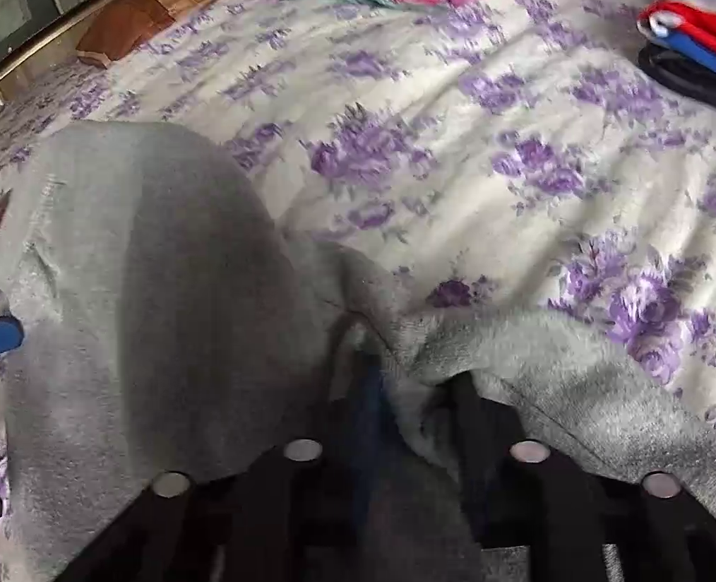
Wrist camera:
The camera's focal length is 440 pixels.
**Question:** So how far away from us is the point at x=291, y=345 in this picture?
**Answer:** 13.4 centimeters

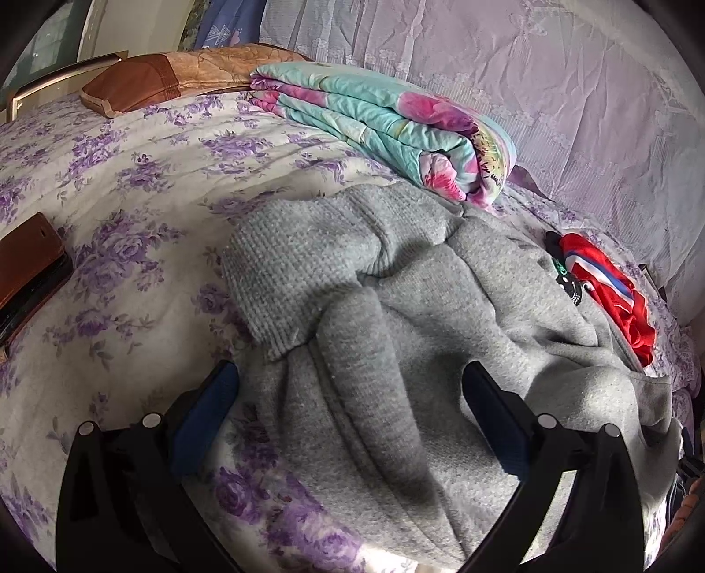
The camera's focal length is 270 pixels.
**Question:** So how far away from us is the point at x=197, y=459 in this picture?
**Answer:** 6.0 centimeters

